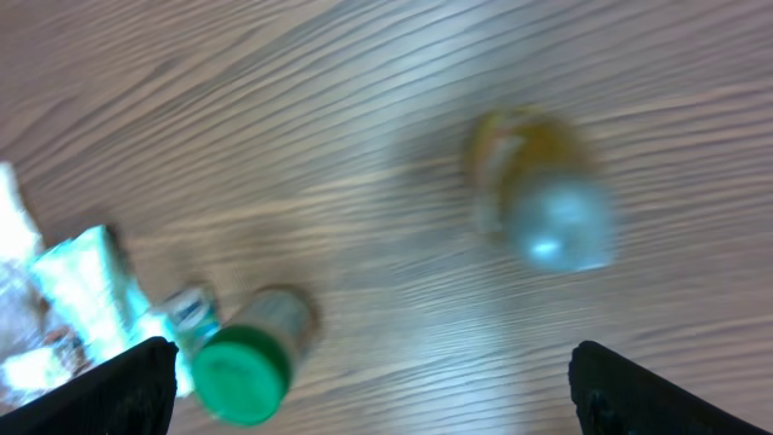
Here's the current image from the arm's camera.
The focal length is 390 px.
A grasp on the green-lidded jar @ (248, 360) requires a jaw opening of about 62 mm.
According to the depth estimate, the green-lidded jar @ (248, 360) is 250 mm from the camera.
